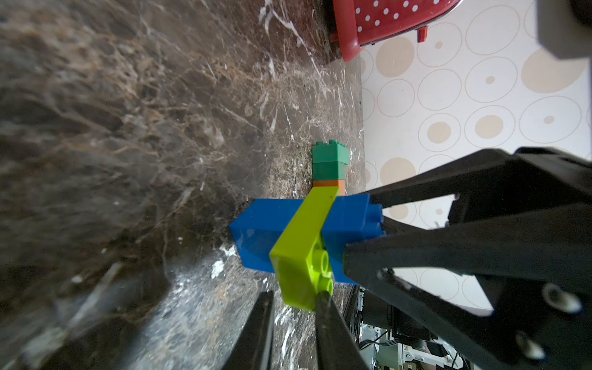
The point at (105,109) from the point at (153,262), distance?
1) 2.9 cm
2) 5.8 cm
2
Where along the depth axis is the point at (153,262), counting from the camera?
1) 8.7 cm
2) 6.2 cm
1
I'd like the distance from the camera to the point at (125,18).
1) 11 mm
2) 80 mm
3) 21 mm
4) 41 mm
2
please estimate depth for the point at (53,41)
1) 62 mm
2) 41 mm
1
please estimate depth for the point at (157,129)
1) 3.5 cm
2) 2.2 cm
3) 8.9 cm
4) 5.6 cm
3
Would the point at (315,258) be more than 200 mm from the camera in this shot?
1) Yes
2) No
2
